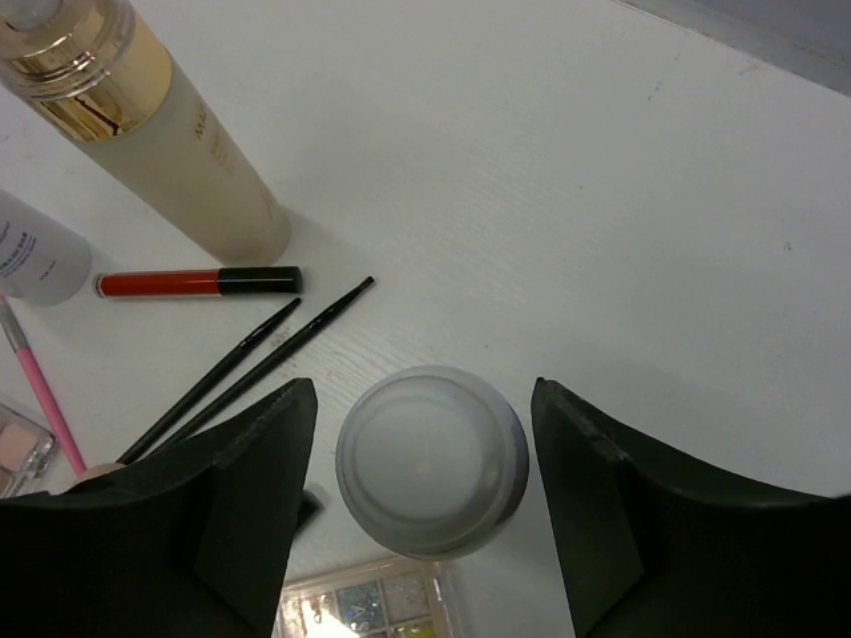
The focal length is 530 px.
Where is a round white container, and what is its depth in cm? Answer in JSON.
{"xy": [432, 451], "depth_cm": 8.6}
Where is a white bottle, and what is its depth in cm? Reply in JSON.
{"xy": [84, 60], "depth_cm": 13.7}
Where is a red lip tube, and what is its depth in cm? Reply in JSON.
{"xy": [267, 279], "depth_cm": 25.0}
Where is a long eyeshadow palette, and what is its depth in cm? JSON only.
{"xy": [388, 598], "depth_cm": 21.6}
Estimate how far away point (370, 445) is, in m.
0.09
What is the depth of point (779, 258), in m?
0.24
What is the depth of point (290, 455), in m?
0.12
